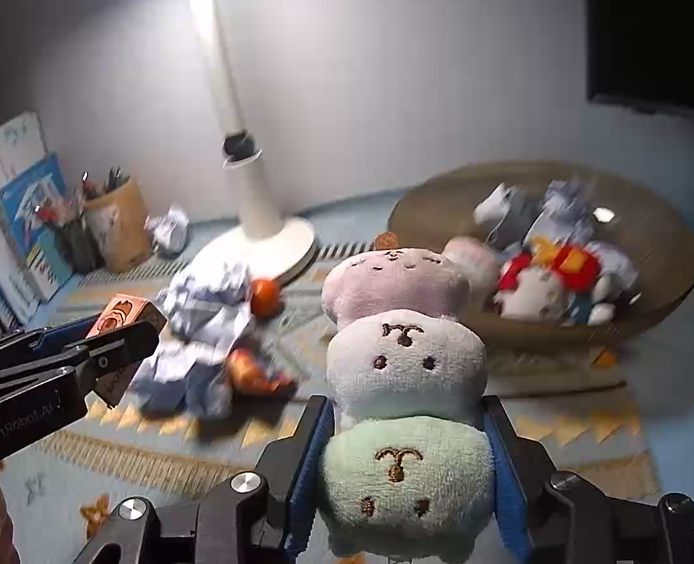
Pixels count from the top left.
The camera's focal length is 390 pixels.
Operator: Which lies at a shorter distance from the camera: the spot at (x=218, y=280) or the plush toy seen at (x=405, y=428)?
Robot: That would be the plush toy seen at (x=405, y=428).
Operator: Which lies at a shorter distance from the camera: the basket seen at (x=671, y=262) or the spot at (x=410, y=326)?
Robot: That would be the spot at (x=410, y=326).
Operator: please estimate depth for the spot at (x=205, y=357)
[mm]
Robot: It's 259 mm away.
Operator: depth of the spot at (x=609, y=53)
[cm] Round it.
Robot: About 25 cm from the camera.
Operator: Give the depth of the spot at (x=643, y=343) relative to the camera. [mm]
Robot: 248 mm from the camera.
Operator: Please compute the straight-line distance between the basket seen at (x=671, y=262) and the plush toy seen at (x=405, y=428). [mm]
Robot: 292 mm
